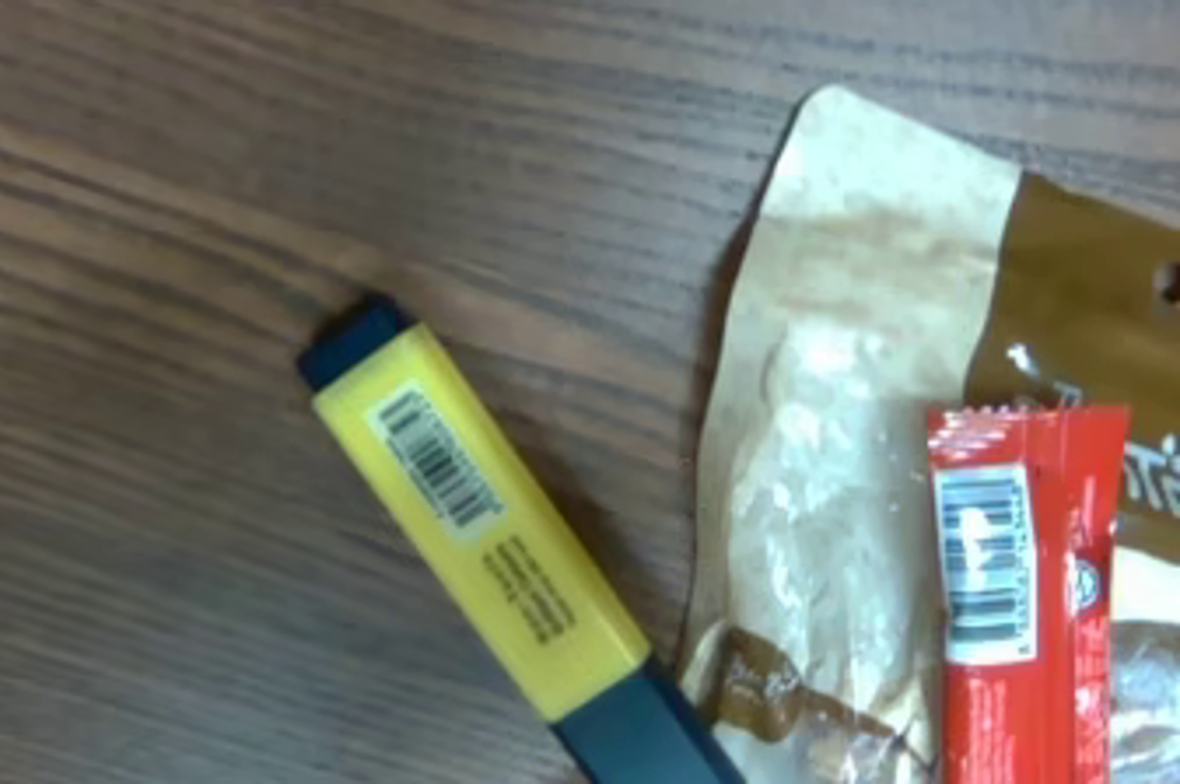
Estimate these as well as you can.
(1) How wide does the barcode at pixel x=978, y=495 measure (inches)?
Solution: 0.6 inches
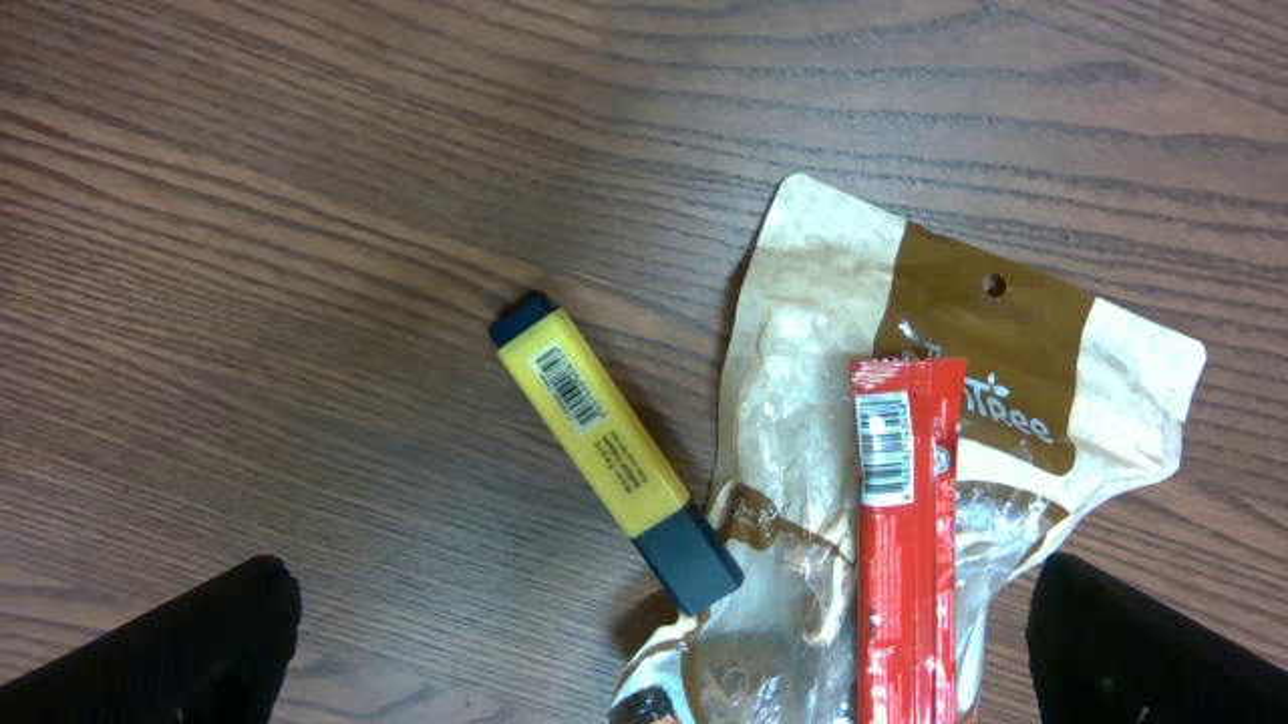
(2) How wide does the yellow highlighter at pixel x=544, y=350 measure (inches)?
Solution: 0.9 inches
